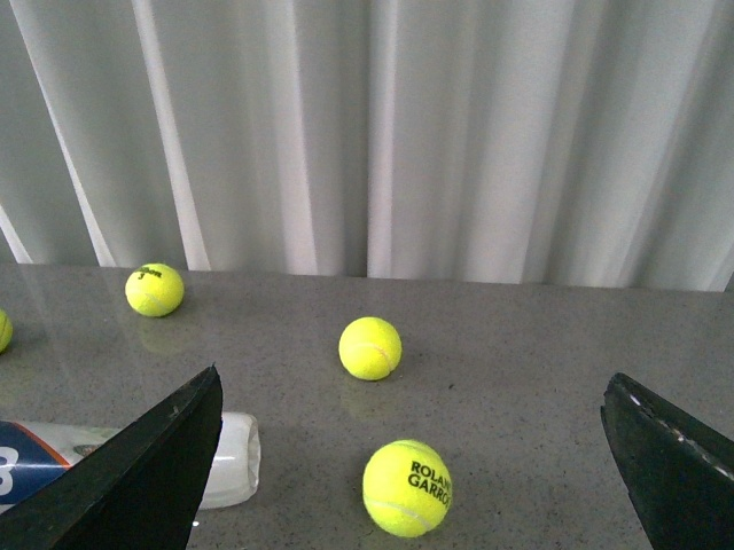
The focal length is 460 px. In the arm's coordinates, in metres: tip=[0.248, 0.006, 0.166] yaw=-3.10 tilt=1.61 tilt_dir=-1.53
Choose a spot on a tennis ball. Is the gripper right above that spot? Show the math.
Tennis ball: at (406, 481)
Where the gripper would land: below the picture
Offset right in the picture: about 0.013 m
Offset up in the picture: about 0.142 m
Picture right, in the arm's axes = (cos(yaw), sin(yaw)) = (cos(-3.10), sin(-3.10)) = (-0.999, -0.042)
Picture up, in the arm's axes = (-sin(yaw), cos(yaw)) = (0.042, -0.999)
Move = offset right * picture right + offset up * picture up = 0.013 * (-0.999, -0.042) + 0.142 * (0.042, -0.999) = (-0.007, -0.142) m
Goal = tip + move = (0.248, 0.006) + (-0.007, -0.142) = (0.241, -0.136) m
Distance to move = sqrt((-0.007)^2 + (-0.142)^2) = 0.142 m
Lined up (within 0.02 m)? 0.142 >= 0.02, so no
